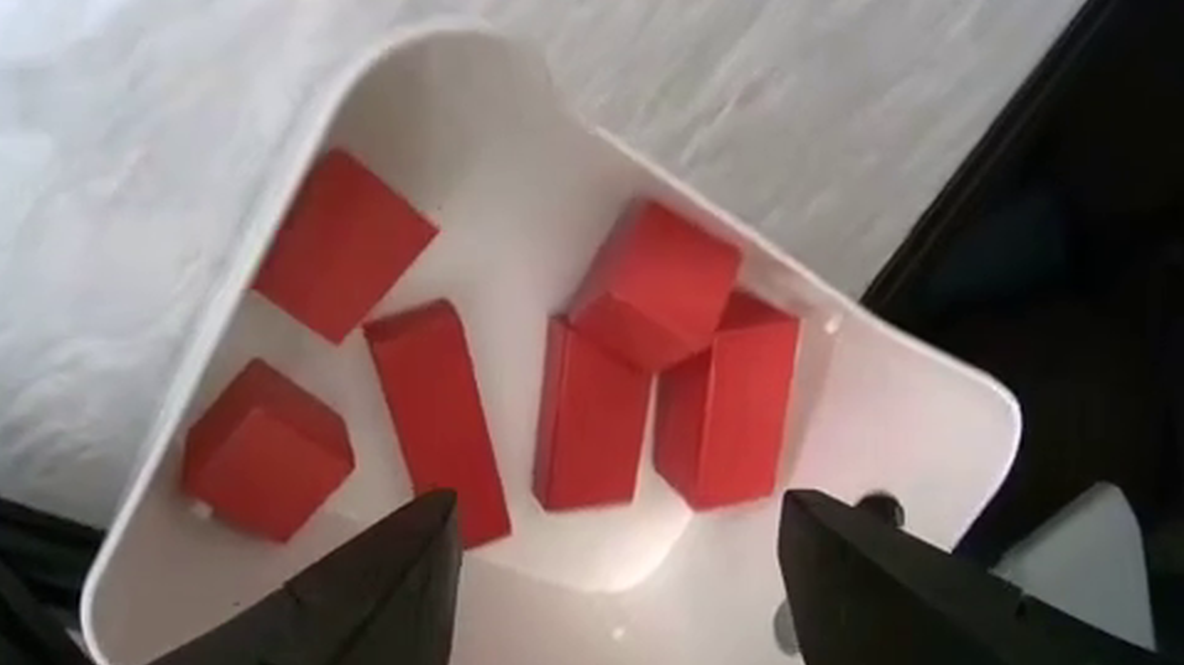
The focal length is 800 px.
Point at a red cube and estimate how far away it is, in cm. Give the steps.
Pixel: (265, 461)
Endpoints: (218, 517), (311, 396)
Size in pixels = √((311 − 218)² + (517 − 396)²) = 153 px
Real size ≈ 3.6 cm
Distance = focal length × real size / size in pixels = 800 × 3.6 / 153 = 18.8 cm
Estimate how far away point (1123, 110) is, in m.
0.594
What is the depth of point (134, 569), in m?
0.160
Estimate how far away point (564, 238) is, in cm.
22.6
